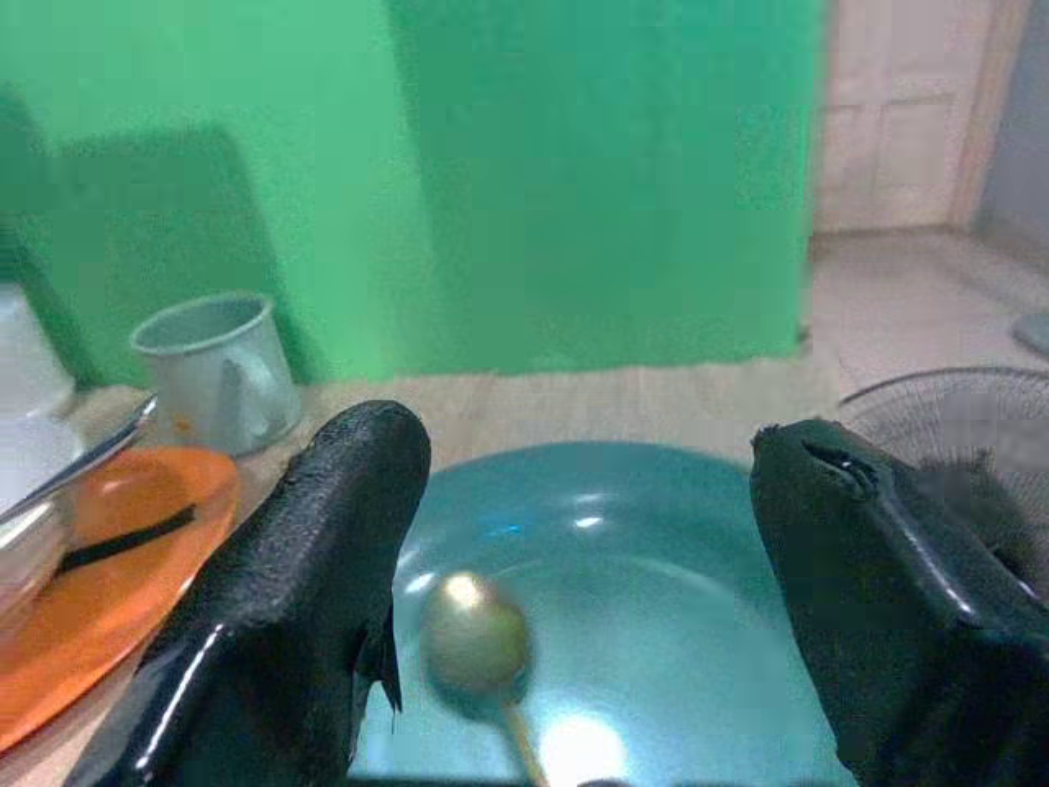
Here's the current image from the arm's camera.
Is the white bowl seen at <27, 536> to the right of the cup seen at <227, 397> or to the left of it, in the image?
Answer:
Left.
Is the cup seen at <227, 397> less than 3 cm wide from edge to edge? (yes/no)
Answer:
No.
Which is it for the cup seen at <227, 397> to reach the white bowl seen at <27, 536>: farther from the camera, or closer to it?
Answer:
Closer.
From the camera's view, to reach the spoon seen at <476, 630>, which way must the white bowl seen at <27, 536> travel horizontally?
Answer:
Right.
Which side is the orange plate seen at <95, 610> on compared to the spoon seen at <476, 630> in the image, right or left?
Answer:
Left.
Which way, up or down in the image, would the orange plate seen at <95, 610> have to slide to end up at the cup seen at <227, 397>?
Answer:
Up.
